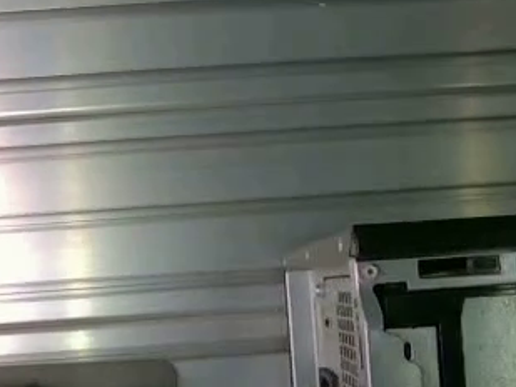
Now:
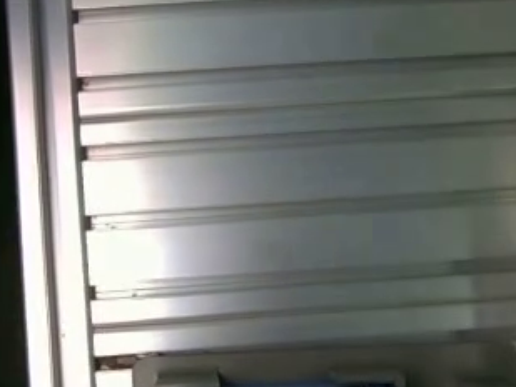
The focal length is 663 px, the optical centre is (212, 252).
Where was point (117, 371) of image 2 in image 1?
out of view
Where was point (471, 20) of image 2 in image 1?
[140, 36]
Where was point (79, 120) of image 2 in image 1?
out of view
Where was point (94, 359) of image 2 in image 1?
out of view
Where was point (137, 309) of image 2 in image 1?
out of view
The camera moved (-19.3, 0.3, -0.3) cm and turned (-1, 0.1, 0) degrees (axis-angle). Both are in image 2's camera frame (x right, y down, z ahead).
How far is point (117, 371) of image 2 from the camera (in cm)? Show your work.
Match in image 1: out of view, so can't triangulate
Estimated depth ~ 37.1 cm
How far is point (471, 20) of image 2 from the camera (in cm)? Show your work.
Match in image 1: (140, 36)
Lens distortion: small
Without the rotation = (140, 36) rotated by (1, -0.1, 0) degrees = (138, 23)
Disparity in x = 138 - 471 = -333 px
Pixels from centre = 138 - 212 = -74 px
Depth = (focal length * move right - pixels from centre * move ahead) / disparity = (663 * (-19.3) - (-74) * (-0.3)) / (-333) = (-12795.9 - 22.2) / (-333) = -12818.1 / (-333) = 38.5 cm
